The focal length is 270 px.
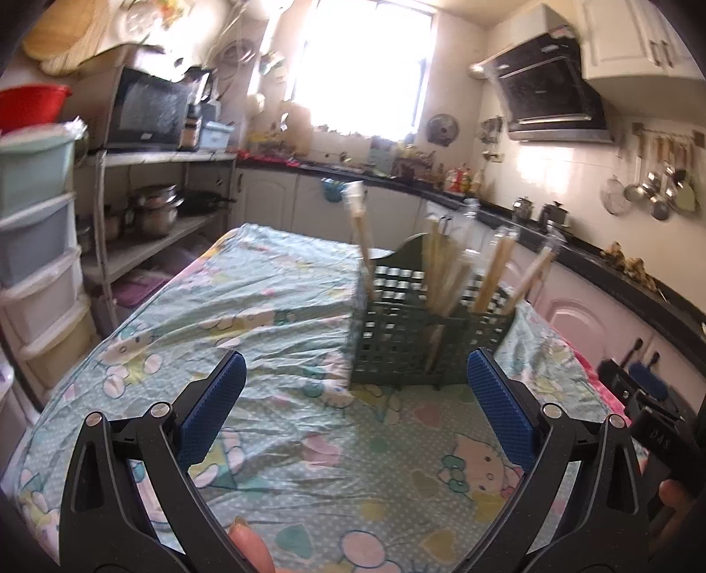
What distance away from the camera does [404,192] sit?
1706mm

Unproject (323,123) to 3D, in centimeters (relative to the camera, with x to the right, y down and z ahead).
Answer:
(-24.5, -133.1, 201.7)

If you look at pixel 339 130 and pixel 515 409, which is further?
pixel 339 130

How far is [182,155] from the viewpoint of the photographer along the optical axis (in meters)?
0.865

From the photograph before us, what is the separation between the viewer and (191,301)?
35.2 centimetres

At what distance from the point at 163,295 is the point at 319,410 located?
300mm

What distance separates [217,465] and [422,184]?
203.8 centimetres

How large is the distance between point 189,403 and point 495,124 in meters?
2.388

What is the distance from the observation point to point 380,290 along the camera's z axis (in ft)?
1.027

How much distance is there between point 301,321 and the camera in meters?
0.373

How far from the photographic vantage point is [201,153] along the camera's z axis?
105.7 cm

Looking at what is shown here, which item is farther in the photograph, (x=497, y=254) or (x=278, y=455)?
(x=497, y=254)

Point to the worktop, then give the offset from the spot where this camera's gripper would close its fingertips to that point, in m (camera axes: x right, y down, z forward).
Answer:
(247, 309), offset (-0.149, 0.005, 0.237)

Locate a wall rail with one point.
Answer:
(668,134)

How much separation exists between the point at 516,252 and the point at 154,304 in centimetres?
97.1

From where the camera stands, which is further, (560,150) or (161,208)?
(560,150)

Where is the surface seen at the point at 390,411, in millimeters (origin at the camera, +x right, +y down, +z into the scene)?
(39, 133, 253)

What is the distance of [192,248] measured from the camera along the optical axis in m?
1.234

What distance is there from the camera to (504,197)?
64.18 inches
